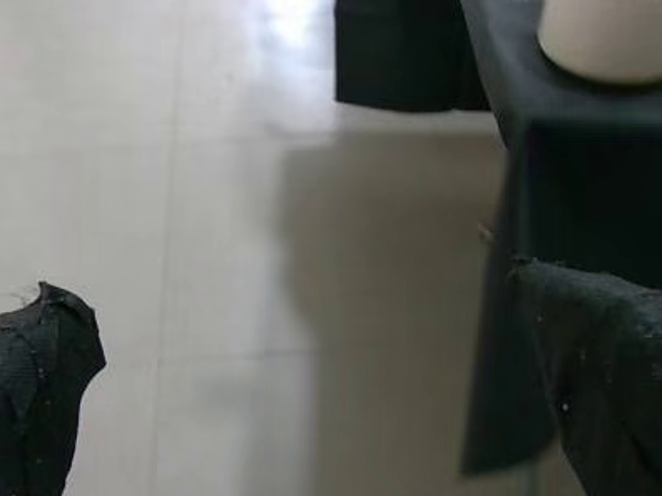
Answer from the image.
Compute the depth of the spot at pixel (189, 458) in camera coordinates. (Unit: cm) 89.8
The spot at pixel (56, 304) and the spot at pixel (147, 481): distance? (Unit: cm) 84.8
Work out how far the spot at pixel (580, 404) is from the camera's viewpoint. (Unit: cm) 8.9
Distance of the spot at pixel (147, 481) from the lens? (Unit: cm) 87.6
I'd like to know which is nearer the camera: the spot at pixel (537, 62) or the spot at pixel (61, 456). spot at pixel (61, 456)
